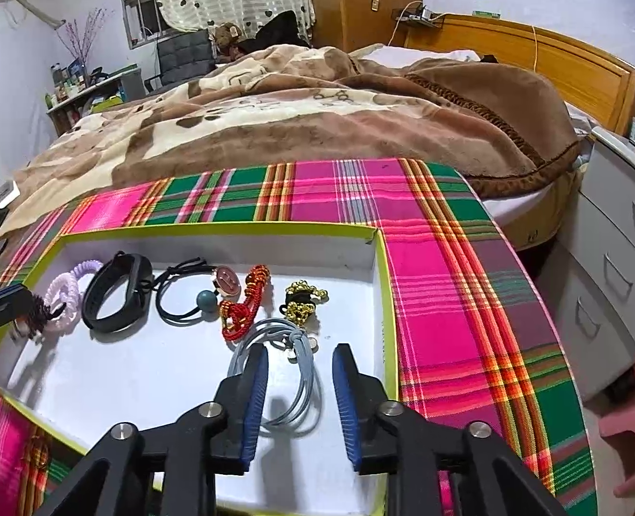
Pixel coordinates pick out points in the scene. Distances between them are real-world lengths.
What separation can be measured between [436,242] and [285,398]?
0.502ft

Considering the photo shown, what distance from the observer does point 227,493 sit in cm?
9.5

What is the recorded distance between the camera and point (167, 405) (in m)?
0.126

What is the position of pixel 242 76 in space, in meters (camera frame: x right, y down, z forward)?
(-0.286, -0.741, 1.001)

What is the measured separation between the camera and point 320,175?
11.42 inches

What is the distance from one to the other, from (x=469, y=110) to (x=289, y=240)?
0.658 meters

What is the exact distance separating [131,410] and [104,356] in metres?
0.047

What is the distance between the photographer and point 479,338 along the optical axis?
0.150m

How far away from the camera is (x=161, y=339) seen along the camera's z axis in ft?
0.509

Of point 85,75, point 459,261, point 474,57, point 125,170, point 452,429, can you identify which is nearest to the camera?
point 452,429

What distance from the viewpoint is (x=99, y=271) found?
0.589 ft

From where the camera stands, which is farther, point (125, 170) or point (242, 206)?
point (125, 170)

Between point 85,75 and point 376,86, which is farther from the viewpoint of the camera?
point 85,75

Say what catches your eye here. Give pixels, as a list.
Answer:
- grey cord bracelet (285, 380)
- shallow white tray (376, 293)
- smooth black fitness band (118, 293)
- glossy red knotted cord (248, 302)

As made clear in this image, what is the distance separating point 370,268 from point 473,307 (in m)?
0.072

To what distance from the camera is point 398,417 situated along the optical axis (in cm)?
7.3

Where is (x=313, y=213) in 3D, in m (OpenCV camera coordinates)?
(-0.003, -0.036, 0.241)

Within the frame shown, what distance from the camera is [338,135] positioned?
51.8cm
